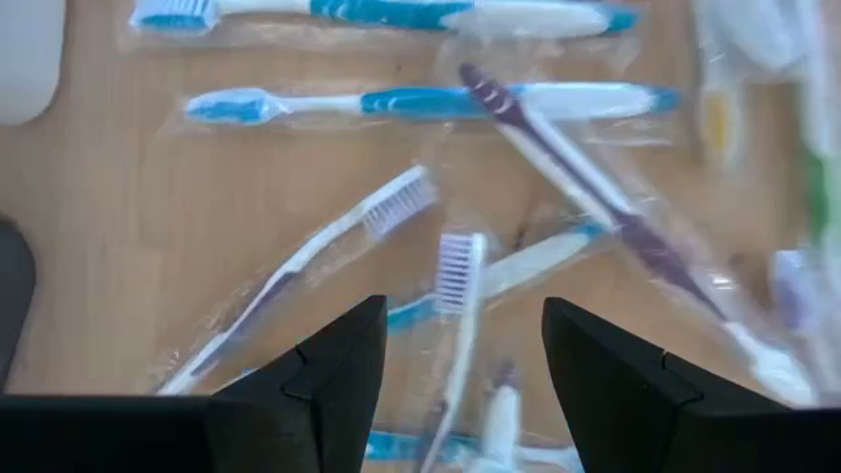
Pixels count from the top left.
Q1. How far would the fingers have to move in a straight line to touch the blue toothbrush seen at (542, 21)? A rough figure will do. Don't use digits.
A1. one hundred twelve millimetres

